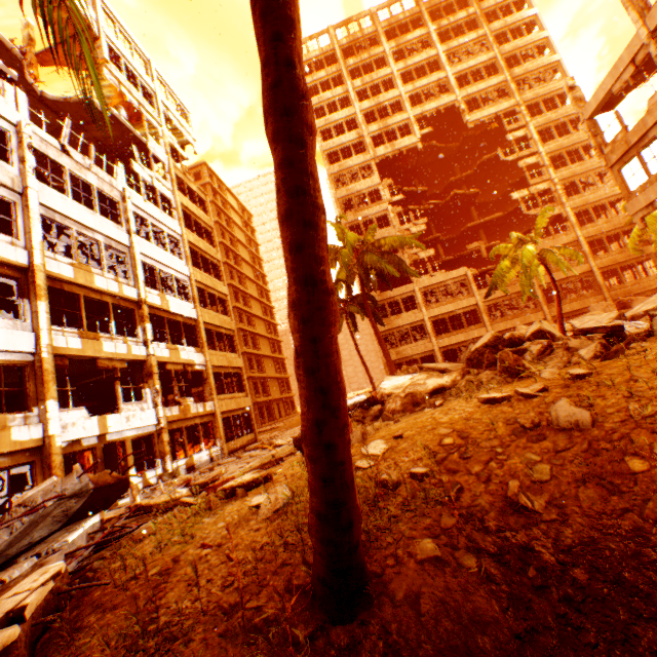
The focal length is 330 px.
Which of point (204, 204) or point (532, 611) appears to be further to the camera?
point (204, 204)

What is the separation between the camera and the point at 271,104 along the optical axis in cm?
234

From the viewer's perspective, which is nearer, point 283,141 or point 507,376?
point 283,141

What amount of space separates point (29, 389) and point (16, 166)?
27.5 feet

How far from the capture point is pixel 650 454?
325 cm

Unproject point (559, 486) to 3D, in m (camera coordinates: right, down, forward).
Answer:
(2.56, 1.74, 3.63)

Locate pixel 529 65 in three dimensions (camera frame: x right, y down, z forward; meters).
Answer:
(20.14, -26.43, 32.97)

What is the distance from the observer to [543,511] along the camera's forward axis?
3438mm

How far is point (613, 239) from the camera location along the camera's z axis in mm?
32375

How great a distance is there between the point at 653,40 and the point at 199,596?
24.1 metres

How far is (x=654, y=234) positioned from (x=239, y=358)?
101 feet

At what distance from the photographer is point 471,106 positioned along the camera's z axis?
35.8 m

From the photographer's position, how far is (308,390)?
2.61m

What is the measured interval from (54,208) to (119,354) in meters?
6.28

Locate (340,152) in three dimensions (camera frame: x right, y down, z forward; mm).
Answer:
(1292, -19260, 35938)

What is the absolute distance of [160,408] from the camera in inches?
603

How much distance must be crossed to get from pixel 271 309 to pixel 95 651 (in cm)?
5378

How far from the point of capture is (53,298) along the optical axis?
14.3 metres

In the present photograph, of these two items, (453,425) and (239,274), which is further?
(239,274)

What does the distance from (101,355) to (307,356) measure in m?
13.9

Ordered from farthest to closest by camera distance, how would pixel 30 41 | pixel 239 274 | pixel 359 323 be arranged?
pixel 359 323 > pixel 239 274 > pixel 30 41

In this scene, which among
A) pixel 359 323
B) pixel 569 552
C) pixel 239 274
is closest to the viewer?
pixel 569 552

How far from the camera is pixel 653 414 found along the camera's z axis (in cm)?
386
